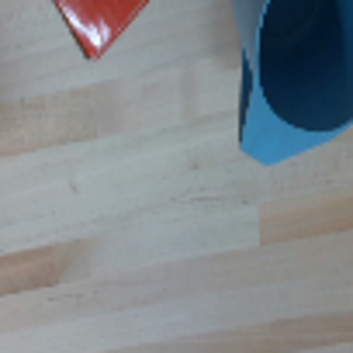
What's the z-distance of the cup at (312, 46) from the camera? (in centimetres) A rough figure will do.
32 cm
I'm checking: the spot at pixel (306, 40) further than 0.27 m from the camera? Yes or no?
yes
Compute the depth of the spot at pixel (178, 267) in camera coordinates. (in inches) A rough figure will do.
16 in
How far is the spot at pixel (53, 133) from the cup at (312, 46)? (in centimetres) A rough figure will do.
21 cm
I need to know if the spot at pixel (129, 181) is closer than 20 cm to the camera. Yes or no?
no
